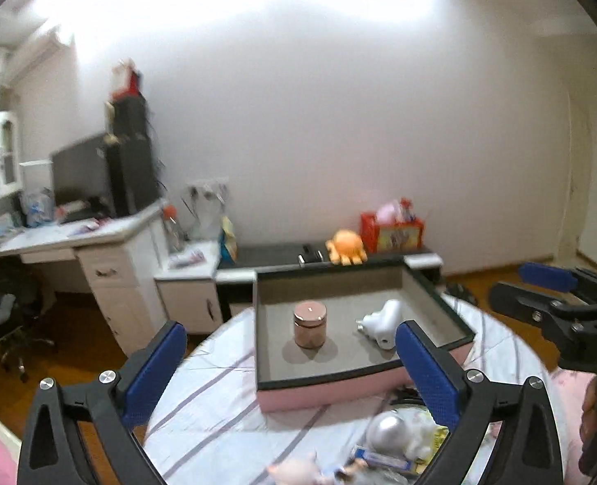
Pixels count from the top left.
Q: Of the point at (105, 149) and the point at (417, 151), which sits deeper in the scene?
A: the point at (417, 151)
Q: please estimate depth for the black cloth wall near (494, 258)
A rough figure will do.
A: not found
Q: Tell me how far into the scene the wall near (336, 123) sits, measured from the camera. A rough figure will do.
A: 1.3 m
